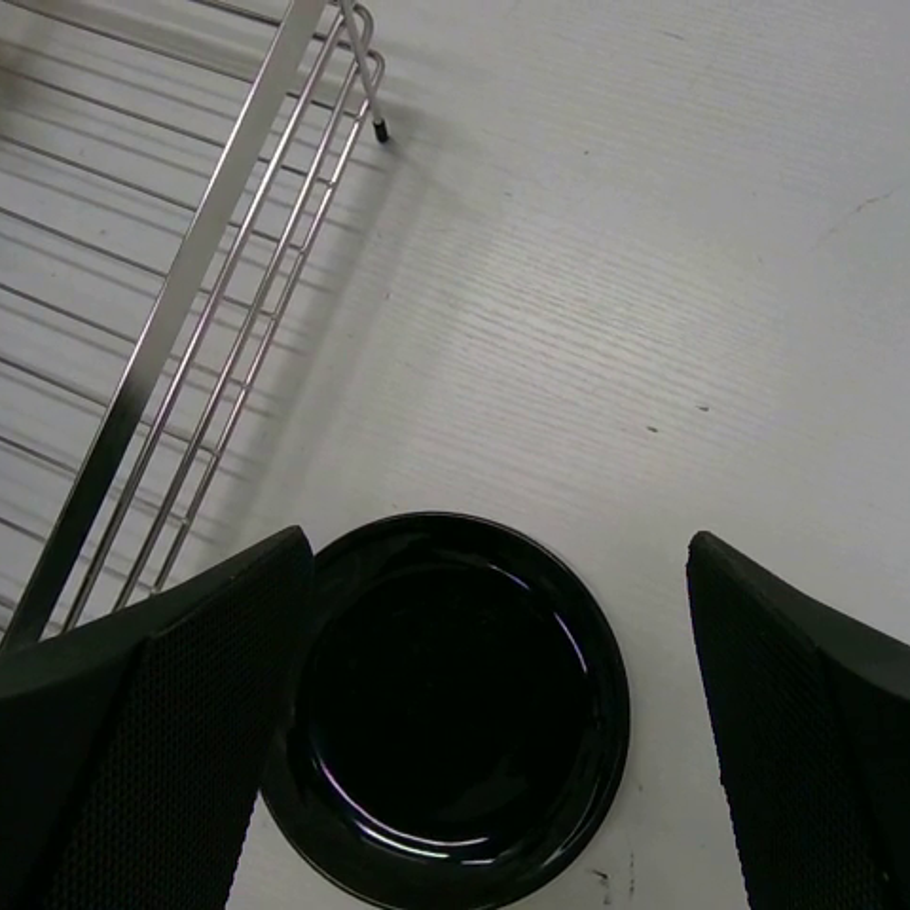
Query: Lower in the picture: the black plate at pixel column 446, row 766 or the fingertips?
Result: The black plate at pixel column 446, row 766
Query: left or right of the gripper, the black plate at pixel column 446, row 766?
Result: Left
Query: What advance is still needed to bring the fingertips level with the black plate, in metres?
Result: 0.009 m
